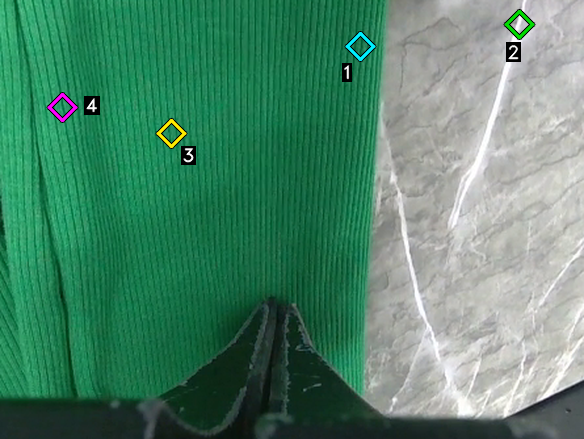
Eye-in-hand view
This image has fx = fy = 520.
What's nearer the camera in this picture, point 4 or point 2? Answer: Point 4
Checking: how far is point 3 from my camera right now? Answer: Roughly 4.9 inches
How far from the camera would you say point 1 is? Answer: Roughly 5.2 inches
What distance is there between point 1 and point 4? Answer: Roughly 2.8 inches
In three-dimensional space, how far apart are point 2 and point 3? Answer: Roughly 4.0 inches
